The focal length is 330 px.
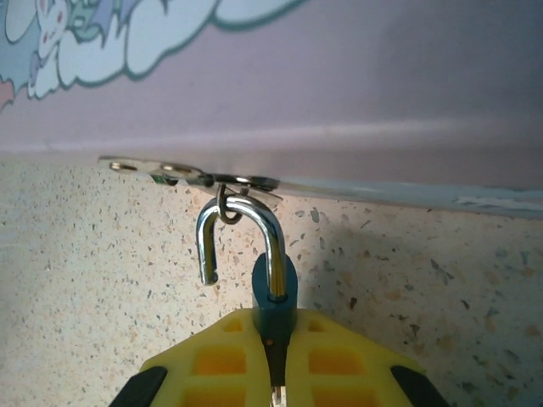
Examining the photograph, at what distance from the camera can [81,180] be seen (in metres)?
0.222

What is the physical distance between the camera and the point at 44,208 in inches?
10.13

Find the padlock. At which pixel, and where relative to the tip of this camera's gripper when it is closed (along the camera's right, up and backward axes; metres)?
(273,292), offset (-0.001, 0.015, 0.016)

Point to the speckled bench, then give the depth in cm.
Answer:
(424, 280), 8.6 cm

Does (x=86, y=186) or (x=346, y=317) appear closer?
(x=346, y=317)

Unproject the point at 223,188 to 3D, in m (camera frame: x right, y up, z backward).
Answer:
(-0.012, 0.004, -0.079)

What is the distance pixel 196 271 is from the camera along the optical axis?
0.460 feet

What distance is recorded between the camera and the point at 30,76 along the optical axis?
67 mm

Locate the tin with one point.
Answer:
[339, 85]

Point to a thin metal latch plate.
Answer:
[187,174]

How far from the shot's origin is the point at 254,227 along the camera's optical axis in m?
0.124

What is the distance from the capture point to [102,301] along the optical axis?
185 millimetres

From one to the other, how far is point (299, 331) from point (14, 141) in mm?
74

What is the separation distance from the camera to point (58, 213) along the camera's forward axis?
240 millimetres

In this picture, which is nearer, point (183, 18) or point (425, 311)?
point (183, 18)

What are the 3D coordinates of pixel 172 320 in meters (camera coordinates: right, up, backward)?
(-0.044, -0.050, -0.146)

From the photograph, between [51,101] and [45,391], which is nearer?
[51,101]

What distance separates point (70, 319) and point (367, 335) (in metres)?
0.194

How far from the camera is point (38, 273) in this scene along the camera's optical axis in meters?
0.248

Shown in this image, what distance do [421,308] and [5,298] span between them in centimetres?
34.3

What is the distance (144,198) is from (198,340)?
0.114 m
